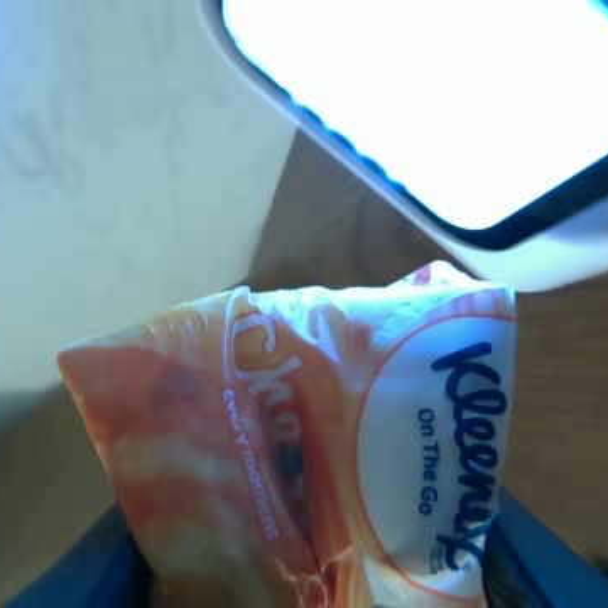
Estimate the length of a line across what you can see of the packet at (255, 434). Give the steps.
True size ≈ 5.1 cm
Edges: (90, 434), (505, 434)
Size in the image = 505 - 90 = 415 px
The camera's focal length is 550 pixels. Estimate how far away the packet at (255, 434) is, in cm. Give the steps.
Depth = focal length · true size / size in the image = 550 · 5.1 / 415 = 6.8 cm
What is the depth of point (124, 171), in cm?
25.4
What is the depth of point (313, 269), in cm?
46.8
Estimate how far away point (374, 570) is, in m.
0.07
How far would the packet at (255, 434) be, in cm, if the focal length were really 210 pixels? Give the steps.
Depth = focal length · true size / size in the image = 210 · 5.1 / 415 = 2.6 cm
